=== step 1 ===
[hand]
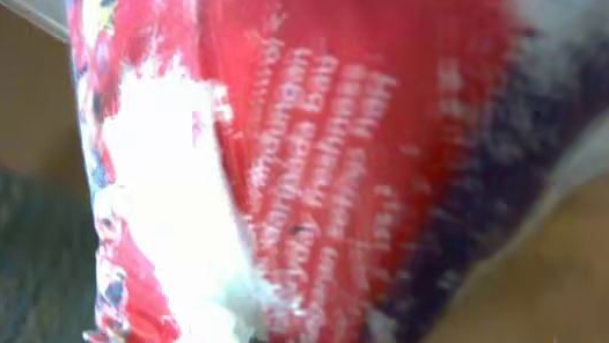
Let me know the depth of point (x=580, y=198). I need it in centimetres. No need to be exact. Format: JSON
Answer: {"result_cm": 24}
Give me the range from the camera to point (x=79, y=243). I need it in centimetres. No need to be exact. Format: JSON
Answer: {"result_cm": 48}
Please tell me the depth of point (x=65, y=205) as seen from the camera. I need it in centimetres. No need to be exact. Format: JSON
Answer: {"result_cm": 47}
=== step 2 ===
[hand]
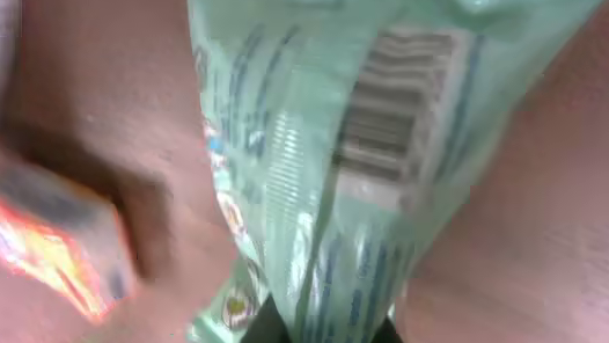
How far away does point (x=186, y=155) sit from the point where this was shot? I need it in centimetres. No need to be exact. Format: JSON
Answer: {"result_cm": 14}
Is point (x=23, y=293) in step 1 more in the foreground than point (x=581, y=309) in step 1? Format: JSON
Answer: {"result": false}
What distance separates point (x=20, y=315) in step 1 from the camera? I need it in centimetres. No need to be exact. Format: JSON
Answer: {"result_cm": 43}
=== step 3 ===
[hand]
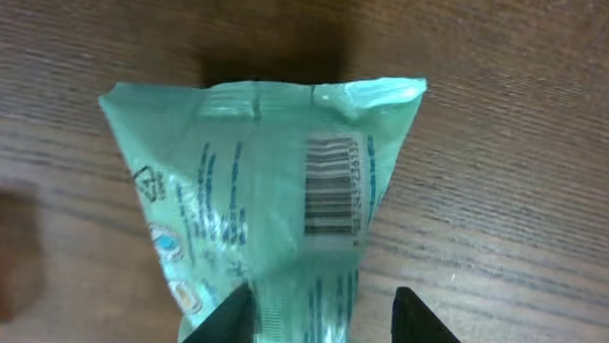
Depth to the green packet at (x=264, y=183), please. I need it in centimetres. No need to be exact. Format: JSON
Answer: {"result_cm": 9}
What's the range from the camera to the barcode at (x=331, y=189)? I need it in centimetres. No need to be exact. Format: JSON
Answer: {"result_cm": 9}
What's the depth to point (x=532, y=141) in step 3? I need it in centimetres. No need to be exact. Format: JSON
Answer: {"result_cm": 12}
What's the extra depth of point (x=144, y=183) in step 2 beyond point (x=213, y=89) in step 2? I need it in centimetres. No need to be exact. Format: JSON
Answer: {"result_cm": 7}
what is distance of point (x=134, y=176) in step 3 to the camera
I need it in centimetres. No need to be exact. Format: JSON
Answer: {"result_cm": 10}
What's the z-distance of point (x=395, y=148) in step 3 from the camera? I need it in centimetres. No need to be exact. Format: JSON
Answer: {"result_cm": 9}
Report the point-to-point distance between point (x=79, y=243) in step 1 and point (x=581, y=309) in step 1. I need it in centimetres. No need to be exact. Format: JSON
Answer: {"result_cm": 52}
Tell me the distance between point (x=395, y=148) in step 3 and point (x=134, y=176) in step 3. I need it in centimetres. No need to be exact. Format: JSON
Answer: {"result_cm": 7}
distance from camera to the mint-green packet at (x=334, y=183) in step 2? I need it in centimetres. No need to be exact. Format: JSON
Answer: {"result_cm": 7}
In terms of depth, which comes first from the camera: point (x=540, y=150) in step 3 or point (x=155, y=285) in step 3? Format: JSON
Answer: {"result": "point (x=540, y=150) in step 3"}
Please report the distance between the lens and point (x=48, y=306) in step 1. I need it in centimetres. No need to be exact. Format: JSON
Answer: {"result_cm": 45}
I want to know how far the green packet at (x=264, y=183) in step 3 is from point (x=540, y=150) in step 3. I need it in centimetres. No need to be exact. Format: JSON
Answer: {"result_cm": 10}
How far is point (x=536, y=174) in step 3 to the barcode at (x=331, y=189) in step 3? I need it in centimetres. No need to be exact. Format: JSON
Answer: {"result_cm": 9}
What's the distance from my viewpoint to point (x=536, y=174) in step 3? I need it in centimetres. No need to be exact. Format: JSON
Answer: {"result_cm": 13}
